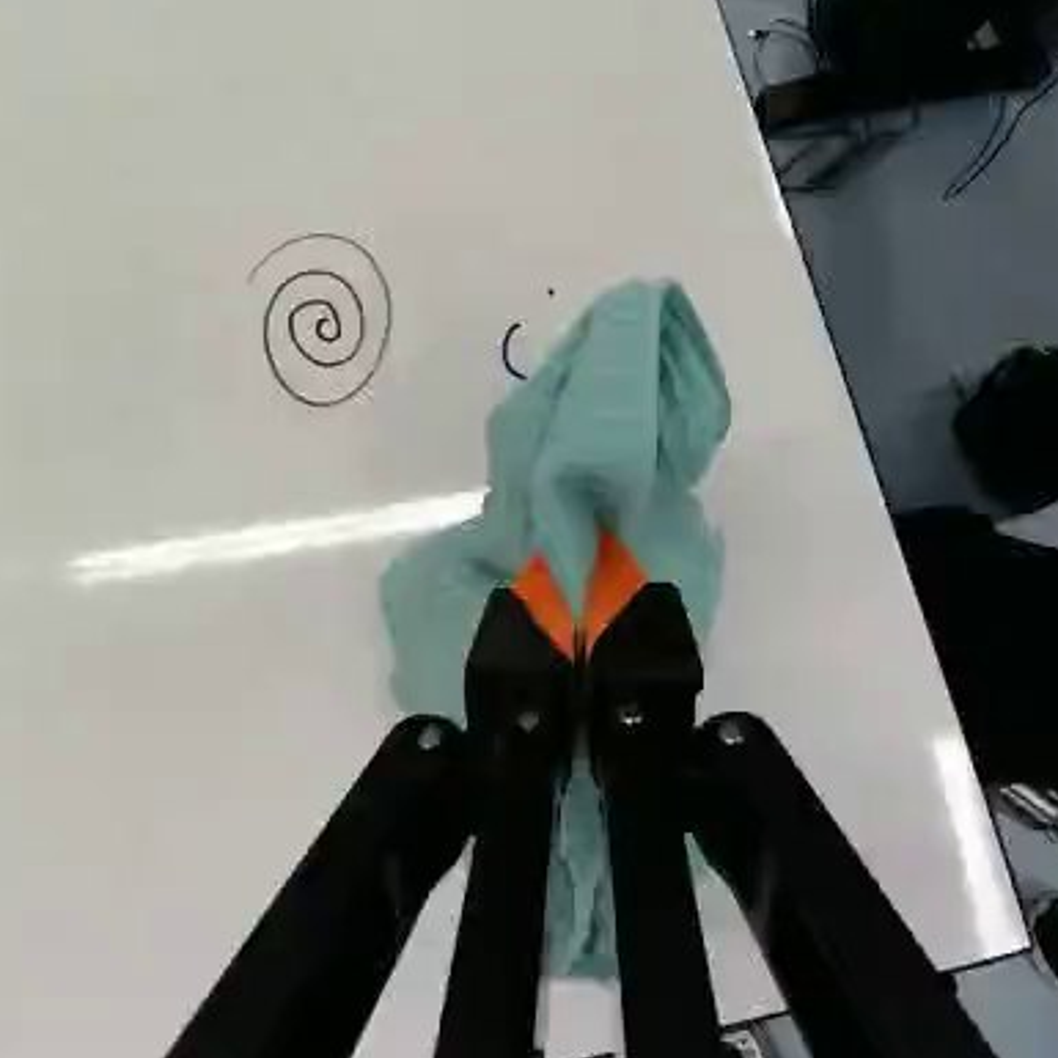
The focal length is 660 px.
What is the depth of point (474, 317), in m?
0.36
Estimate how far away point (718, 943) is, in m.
0.28
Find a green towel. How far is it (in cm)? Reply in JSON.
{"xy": [608, 438], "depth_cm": 19.2}
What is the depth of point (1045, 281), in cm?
122.0
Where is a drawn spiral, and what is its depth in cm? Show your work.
Position in the image: (320, 281)
Edges: (266, 330), (387, 306)
Apparent size = sqrt((387 - 266)^2 + (330 - 306)^2) = 123 px
Real size: about 6.7 cm
Depth = focal length * real size / apparent size = 660 * 6.7 / 123 = 36.0 cm
